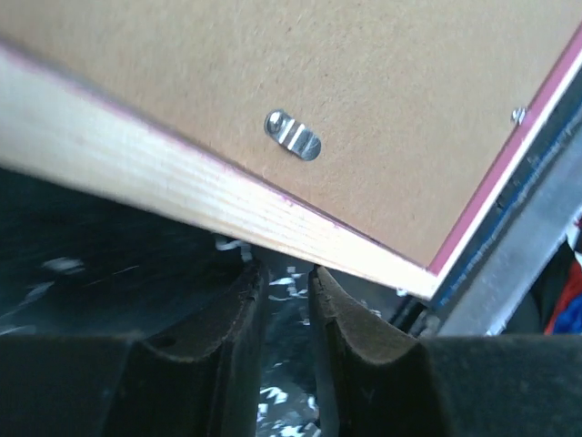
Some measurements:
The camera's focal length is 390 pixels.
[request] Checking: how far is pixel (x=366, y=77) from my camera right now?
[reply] Roughly 127mm from the viewpoint.
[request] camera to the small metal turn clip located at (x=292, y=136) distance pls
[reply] Roughly 116mm from the viewpoint.
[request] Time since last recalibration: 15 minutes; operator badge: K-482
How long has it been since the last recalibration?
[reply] 15 minutes
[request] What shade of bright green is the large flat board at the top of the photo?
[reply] It's light brown, not green.
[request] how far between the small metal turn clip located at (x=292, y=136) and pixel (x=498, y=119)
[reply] I'd say 152mm.
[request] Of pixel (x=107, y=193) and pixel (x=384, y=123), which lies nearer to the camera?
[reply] It looks like pixel (x=107, y=193) is nearer.
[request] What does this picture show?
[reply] A gripper is close to the pale edge of a framed brown board with small metal clips, above a shiny dark surface.
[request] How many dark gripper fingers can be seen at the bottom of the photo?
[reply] Two
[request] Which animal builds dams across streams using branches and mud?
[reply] The beaver builds dams from branches and mud.
